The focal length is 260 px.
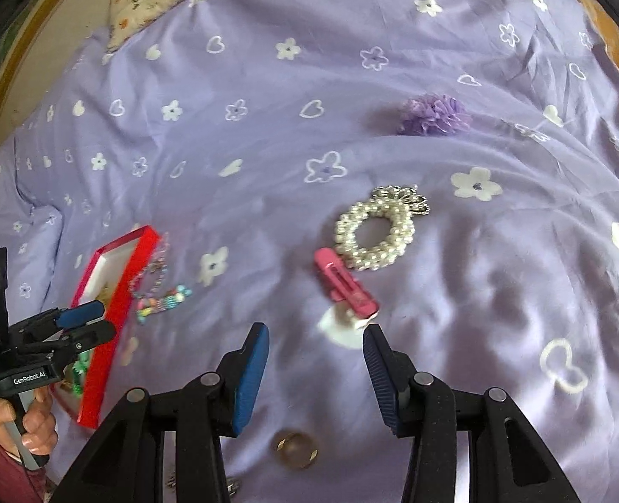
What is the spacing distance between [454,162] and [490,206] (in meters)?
0.062

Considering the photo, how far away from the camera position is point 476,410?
0.059 meters

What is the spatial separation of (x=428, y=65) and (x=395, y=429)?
0.441 meters

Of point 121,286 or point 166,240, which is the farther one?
point 166,240

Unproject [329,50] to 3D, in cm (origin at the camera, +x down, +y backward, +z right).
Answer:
(-32.0, -32.4, 3.0)

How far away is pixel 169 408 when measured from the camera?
0.206 feet

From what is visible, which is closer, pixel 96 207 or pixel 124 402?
pixel 124 402

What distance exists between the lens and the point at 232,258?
0.754 feet

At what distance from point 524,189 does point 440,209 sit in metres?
0.078

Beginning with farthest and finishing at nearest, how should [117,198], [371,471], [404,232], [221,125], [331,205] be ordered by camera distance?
[117,198], [221,125], [331,205], [404,232], [371,471]

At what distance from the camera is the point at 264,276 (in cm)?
20.2

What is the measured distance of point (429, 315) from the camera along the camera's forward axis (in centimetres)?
13.7

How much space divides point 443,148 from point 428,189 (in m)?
0.061

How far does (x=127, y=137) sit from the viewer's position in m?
0.413

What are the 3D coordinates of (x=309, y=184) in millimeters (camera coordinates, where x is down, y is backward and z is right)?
(-64, -244, 0)

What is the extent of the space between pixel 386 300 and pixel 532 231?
0.117 m

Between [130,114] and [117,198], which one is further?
[117,198]

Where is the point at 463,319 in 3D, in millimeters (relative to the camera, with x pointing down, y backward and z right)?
(38, -126, 87)

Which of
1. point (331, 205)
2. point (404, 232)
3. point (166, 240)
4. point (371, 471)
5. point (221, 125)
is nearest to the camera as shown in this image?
point (371, 471)

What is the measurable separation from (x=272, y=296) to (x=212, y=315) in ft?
0.188

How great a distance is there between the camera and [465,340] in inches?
4.63

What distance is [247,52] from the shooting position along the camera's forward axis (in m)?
0.352

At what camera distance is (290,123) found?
1.107 ft
